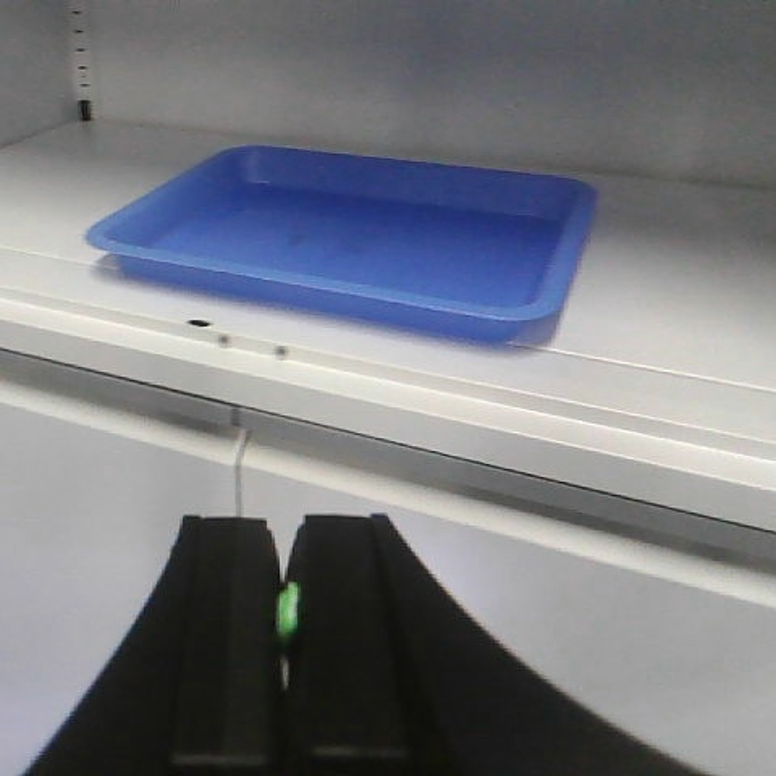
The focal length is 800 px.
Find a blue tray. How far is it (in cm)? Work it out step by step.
Pixel: (348, 243)
Endpoints: (106, 217), (577, 266)
Size in pixels = sqrt((577 - 106)**2 + (266 - 217)**2) = 474 px
Actual size ~ 33.0 cm
Distance = focal length * actual size / size in pixels = 800 * 33.0 / 474 = 55.7 cm
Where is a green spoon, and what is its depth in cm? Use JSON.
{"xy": [290, 610], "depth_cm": 9.7}
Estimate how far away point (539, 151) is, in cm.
76.8
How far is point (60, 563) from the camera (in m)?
0.63
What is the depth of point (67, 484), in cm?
58.2
